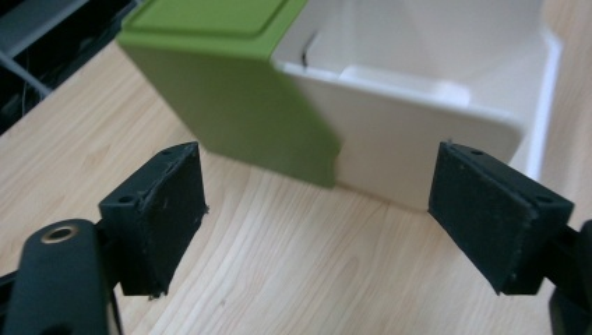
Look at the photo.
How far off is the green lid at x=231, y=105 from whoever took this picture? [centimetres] about 21.8 centimetres
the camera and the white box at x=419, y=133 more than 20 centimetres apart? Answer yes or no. no
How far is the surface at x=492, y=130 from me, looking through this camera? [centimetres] about 14.3 centimetres
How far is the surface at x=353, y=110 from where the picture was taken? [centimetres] about 17.0 centimetres
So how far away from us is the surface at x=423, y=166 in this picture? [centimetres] about 18.5 centimetres
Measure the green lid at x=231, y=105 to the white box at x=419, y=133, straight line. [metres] about 0.129 metres
